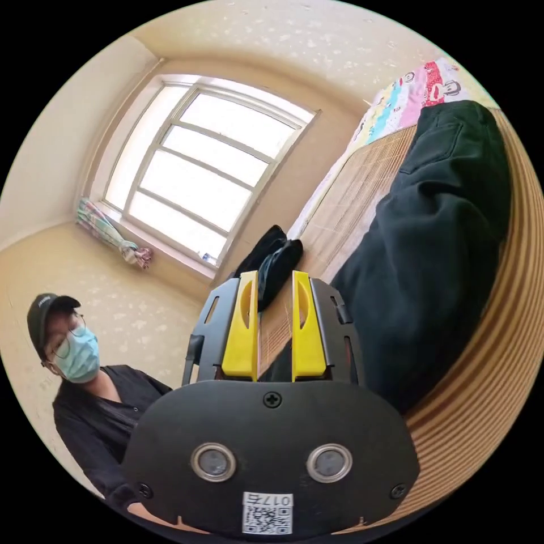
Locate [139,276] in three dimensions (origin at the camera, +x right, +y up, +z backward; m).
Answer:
(-1.443, 0.018, -1.354)

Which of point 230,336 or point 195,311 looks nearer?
point 230,336

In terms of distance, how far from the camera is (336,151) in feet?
3.530

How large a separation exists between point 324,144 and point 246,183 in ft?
2.670

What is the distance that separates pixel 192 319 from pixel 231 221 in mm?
1047

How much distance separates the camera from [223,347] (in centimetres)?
6.7

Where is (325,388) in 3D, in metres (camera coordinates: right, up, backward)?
(0.018, -0.039, -0.046)

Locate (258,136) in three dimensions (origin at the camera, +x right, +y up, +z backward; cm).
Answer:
(-14.1, 140.8, -120.3)

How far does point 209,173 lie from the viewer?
1314mm

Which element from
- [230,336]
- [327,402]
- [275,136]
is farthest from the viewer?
[275,136]

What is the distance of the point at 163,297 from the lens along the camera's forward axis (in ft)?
4.559

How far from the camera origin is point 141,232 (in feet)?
4.577

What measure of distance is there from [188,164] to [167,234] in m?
0.798

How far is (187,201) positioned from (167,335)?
4.312 ft

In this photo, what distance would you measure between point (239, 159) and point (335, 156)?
2.963 ft

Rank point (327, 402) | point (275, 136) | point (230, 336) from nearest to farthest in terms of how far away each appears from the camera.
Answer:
point (327, 402) < point (230, 336) < point (275, 136)

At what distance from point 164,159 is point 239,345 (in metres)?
2.102

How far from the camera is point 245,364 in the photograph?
6.1cm

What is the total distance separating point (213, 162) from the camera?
50.22 inches

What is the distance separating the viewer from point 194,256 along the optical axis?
61.98 inches

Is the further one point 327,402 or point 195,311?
point 195,311

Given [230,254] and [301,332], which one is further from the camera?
[230,254]

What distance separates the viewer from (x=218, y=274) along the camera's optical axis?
5.151 ft
